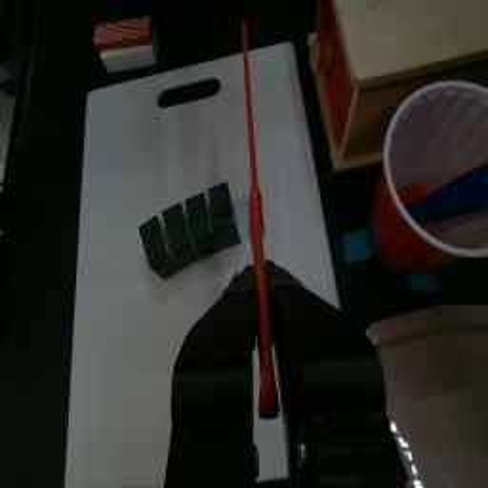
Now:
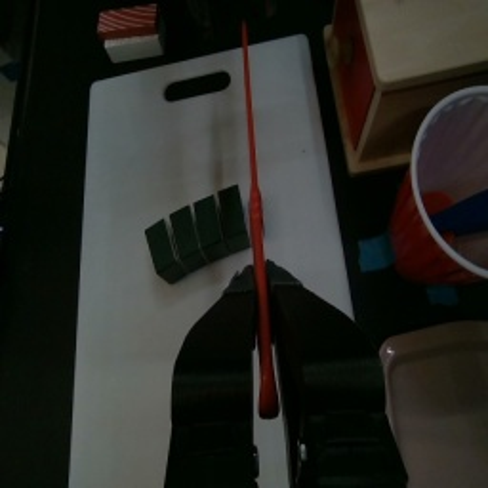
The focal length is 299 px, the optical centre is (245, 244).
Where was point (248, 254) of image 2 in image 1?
[240, 250]
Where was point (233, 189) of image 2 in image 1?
[222, 186]
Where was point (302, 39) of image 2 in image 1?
[288, 46]
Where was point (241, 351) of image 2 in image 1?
on the gripper
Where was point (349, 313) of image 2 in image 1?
[336, 303]
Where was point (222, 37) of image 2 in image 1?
[212, 46]
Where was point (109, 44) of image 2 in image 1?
[105, 55]
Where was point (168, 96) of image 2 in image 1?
[162, 102]
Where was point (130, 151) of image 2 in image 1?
[125, 155]
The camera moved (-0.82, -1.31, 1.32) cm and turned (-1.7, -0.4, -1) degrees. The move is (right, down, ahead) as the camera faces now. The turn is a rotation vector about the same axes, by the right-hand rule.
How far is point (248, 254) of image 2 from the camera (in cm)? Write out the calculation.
Match in image 1: (240, 250)
Lens distortion: small
Corrected for the turn = (240, 250) rotated by (1.7, 0.4, 1) degrees = (242, 241)
Parallax in y = 241 − 254 = -13 px
Pixels from centre = 241 − 244 = -3 px
Depth = (focal length × move down − pixels from centre × move ahead) / parallax = (299 × (-1.31) − (-3) × 1.32) / (-13) = (-391.69 − (-3.96)) / (-13) = -387.73 / (-13) = 29.8 cm
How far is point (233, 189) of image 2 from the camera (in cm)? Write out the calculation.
Match in image 1: (222, 186)
Lens distortion: small, but non-square pixels can throw off triangulation
Depth by eye ≈ 27.7 cm
